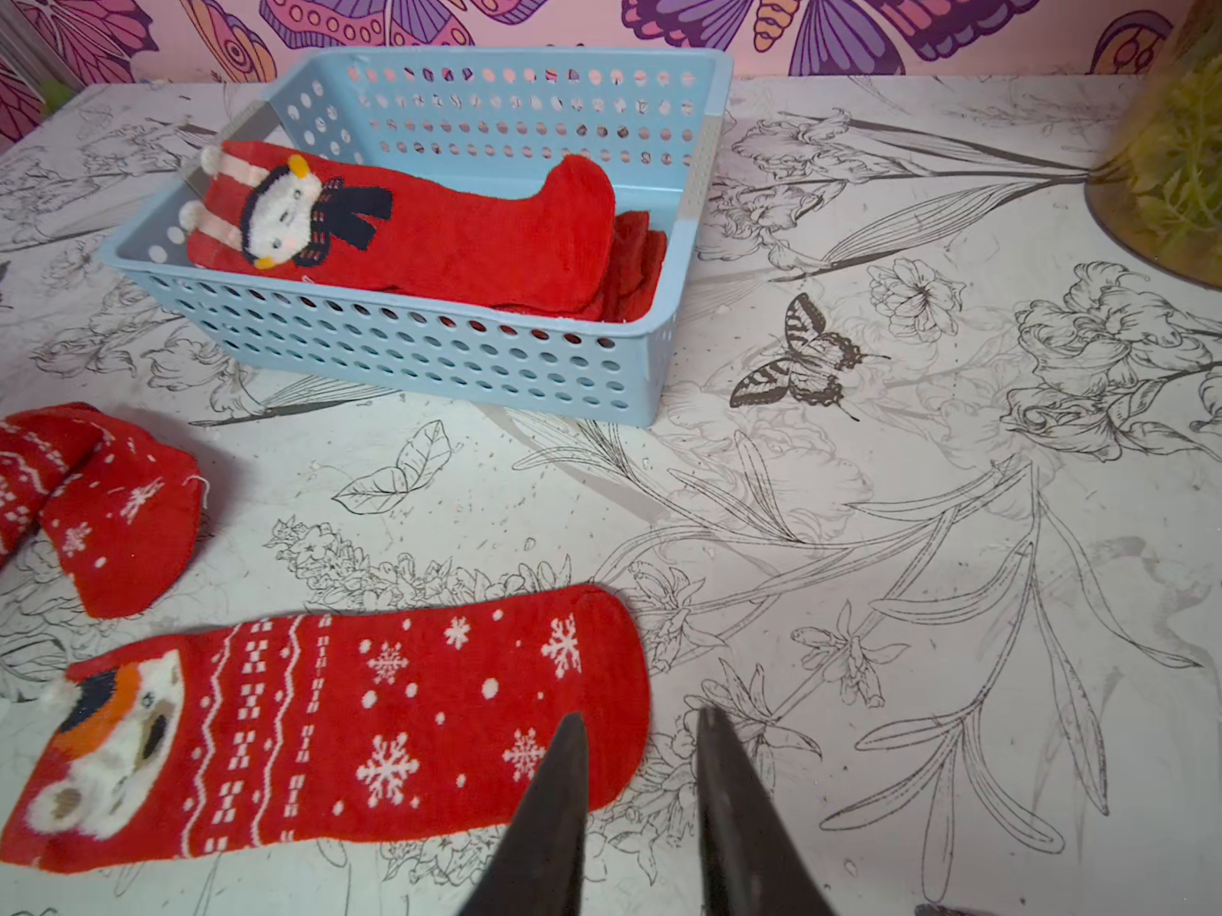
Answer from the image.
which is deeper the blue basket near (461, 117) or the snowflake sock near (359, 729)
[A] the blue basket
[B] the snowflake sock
A

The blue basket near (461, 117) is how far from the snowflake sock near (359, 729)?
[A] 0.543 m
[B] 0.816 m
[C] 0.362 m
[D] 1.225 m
C

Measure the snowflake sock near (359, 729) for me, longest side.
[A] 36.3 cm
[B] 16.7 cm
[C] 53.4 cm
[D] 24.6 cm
D

